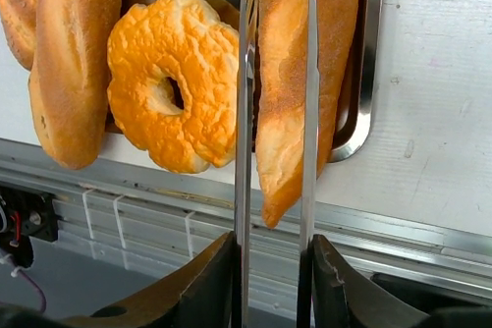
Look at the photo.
Query: Taking min over x of the image's centre point and the baguette at pixel (79, 7), which would be picked, the object or the centre?
A: the object
B: the centre
Result: A: the object
Query: When the baguette at pixel (79, 7) is spotted before the doughnut at pixel (175, 38) during a straight side-to-side glance across the photo, toward which side, left or right, is the glance moving?
A: left
B: right
Result: B: right
Query: Annotating this image, I draw a line starting at the gripper and ending at the doughnut at pixel (175, 38). Does it head left or right?
A: right
B: left
Result: B: left
